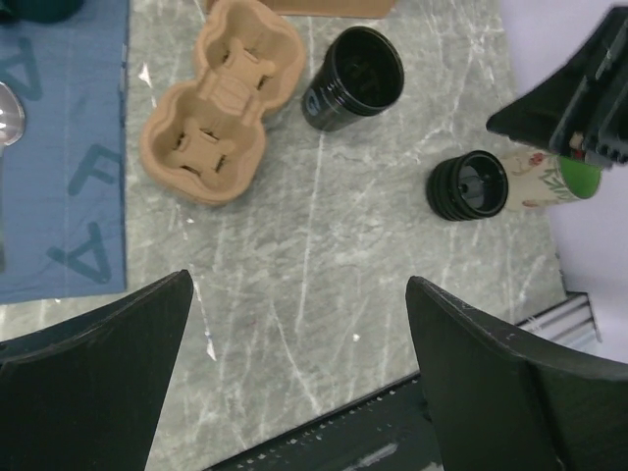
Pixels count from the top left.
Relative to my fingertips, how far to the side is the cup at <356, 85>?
Right 5.3 cm.
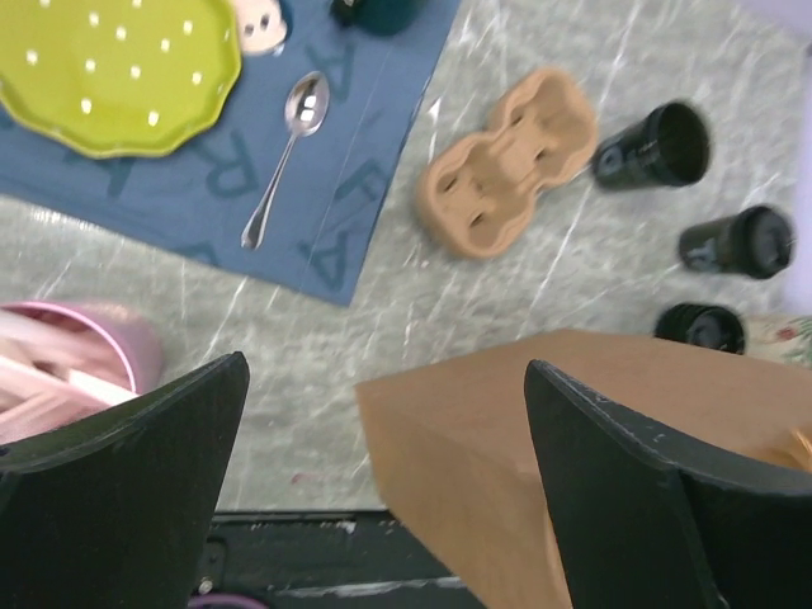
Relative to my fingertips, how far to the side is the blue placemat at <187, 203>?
Left 18.6 cm.
